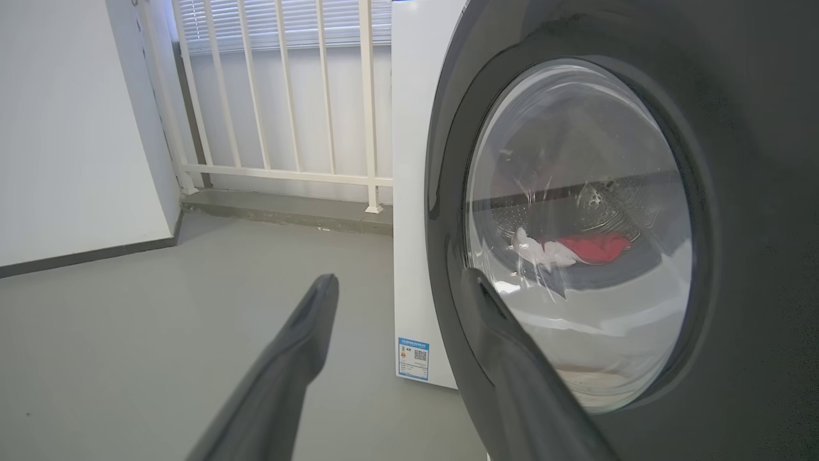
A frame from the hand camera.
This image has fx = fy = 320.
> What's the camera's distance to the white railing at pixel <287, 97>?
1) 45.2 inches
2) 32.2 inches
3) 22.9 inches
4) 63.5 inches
1
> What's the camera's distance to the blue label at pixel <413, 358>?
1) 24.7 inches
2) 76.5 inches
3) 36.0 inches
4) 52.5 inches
1
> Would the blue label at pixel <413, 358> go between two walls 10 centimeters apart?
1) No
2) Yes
2
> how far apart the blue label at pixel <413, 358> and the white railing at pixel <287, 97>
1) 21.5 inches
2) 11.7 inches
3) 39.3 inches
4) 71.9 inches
3
